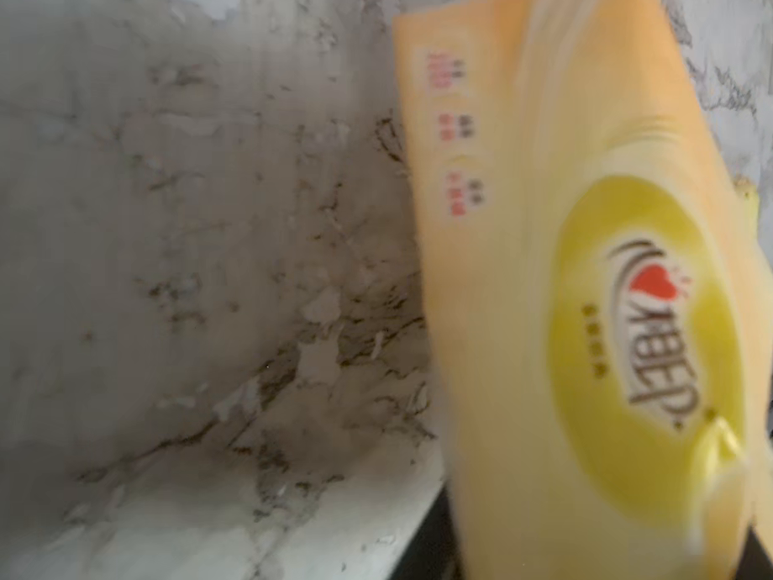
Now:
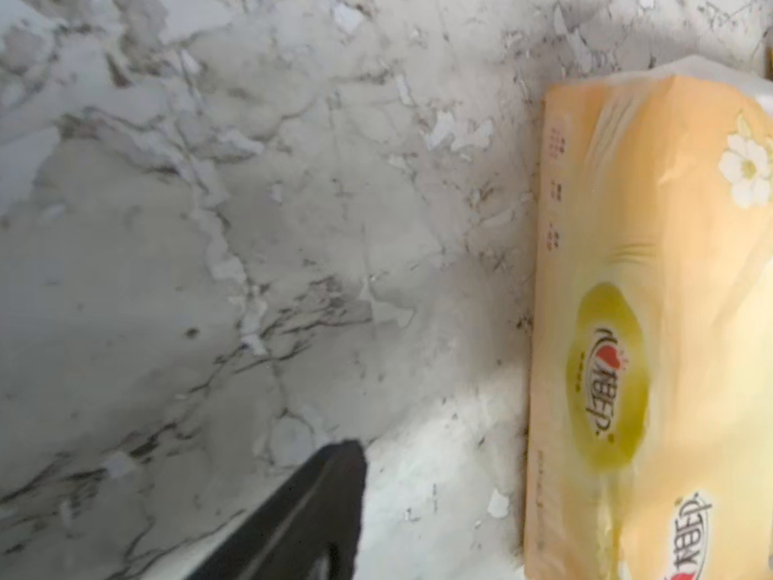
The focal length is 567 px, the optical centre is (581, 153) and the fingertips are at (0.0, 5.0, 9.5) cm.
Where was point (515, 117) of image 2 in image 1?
[279, 13]
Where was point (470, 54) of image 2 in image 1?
out of view
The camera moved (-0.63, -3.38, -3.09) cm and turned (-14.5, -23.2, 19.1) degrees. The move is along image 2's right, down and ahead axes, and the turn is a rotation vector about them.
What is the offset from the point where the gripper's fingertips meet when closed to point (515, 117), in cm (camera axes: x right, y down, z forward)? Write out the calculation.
In image 1: (279, 13)
Lens distortion: small
With the camera's turn undone = (279, 13) rotated by (14.5, 23.2, -19.1) degrees = (470, -53)
Shift in y = -53 - 117 = -170 px
Pixels from centre = -53 - 153 = -206 px
Depth = (focal length · move down - pixels from centre · move ahead) / shift = (567 · (-3.38) - (-206) · (-3.09)) / (-170) = (-1916.46 - 636.54) / (-170) = -2553 / (-170) = 15.0 cm
Right of the camera = (x - centre x) · depth / focal length = (515 - 581) · 15.0 / 567 = -1.7 cm
Down from the camera = (y - centre y) · depth / focal length = (117 - 153) · 15.0 / 567 = -1.0 cm
Offset = (right, down, depth) - fingertips = (-1.7, -1.0, 15.0) - (0.0, 5.0, 9.5) = (-1.7, -6.0, 5.5) cm
Between the fingers? no
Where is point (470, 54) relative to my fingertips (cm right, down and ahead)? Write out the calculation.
In image 1: out of view, so can't triangulate
Depth ≈ 14.7 cm
Right of the camera ≈ -2.9 cm
Down from the camera ≈ -2.4 cm
Offset = (right, down, depth) - fingertips = (-2.9, -2.4, 14.7) - (0.0, 5.0, 9.5) = (-2.9, -7.4, 5.2) cm
Between the fingers? no
